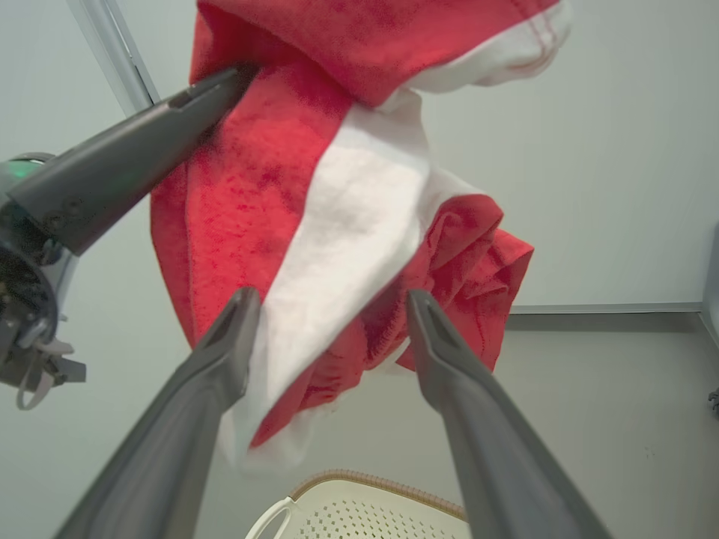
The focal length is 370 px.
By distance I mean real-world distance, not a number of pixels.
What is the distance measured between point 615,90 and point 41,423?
3.221 feet

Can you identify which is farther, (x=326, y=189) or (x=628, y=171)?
(x=628, y=171)

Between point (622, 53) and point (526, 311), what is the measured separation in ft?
1.461

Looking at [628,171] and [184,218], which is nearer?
[184,218]

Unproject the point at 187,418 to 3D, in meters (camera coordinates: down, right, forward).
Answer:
(0.028, -0.032, 0.065)

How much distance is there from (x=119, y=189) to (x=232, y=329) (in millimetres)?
59

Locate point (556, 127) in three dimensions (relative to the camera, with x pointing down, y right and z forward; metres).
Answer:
(-0.212, 0.293, 0.576)

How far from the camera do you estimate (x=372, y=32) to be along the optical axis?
0.315 ft

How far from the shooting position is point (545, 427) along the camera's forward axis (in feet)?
1.963

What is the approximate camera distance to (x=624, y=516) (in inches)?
18.75

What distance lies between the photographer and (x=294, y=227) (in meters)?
0.107

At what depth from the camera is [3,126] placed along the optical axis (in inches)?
18.74

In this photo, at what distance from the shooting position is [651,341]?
2.252ft

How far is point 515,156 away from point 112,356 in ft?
2.543

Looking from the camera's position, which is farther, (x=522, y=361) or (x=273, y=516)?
(x=522, y=361)

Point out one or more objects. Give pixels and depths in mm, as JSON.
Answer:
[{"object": "hanging red-and-white garment", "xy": [260, 173], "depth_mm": 112}, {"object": "basket", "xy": [379, 490], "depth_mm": 438}]

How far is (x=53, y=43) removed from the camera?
0.541 metres

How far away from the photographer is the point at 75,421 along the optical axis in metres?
0.555
